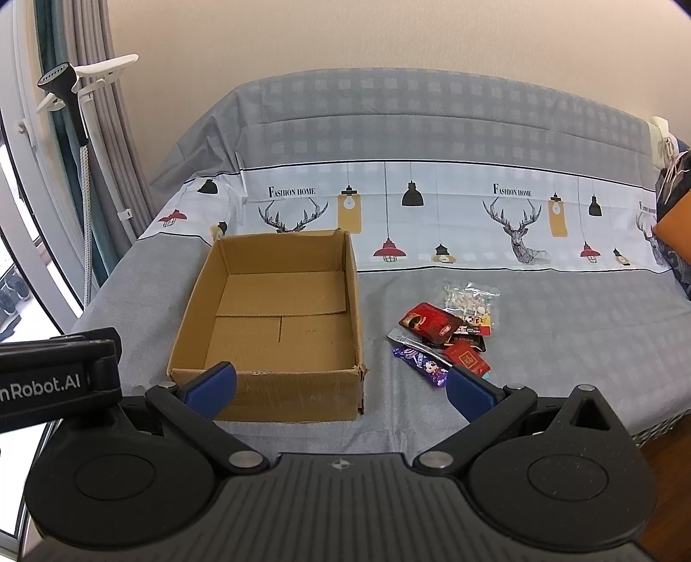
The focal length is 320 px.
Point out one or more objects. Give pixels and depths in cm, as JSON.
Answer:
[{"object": "grey printed cover", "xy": [539, 311], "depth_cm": 63.5}, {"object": "sofa", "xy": [432, 129], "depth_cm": 76.4}, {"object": "beige wall", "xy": [345, 34], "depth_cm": 72.2}]

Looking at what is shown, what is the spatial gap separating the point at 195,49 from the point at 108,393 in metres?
1.12

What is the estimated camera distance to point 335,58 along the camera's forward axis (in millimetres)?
770

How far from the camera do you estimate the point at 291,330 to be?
0.60m

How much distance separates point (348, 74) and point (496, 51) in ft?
1.57

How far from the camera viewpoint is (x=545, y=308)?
64.1cm

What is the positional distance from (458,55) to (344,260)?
0.72 meters

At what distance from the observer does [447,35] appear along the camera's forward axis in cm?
69.0

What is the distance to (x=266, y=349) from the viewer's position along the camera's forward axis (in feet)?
1.89

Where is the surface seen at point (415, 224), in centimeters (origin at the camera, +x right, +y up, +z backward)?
(19.4, 17.8, -82.7)

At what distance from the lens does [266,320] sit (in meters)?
0.62

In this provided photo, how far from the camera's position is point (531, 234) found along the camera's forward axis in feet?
2.62

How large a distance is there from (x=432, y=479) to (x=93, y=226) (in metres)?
1.16

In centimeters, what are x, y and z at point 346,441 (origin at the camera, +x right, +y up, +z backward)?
(0.5, -23.6, -46.8)

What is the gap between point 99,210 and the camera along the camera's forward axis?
2.660 feet

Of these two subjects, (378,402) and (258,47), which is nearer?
(378,402)

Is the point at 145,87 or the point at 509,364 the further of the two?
the point at 145,87

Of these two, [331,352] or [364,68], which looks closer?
[331,352]
